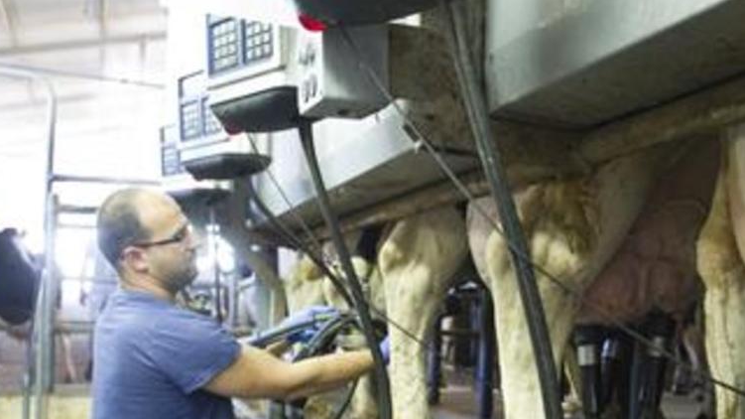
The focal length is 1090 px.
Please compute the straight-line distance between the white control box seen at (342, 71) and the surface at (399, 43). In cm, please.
15
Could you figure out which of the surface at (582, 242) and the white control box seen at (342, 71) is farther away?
surface at (582, 242)
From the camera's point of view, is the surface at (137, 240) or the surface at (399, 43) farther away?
surface at (137, 240)
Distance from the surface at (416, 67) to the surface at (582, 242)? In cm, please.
61
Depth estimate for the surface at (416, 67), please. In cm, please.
223
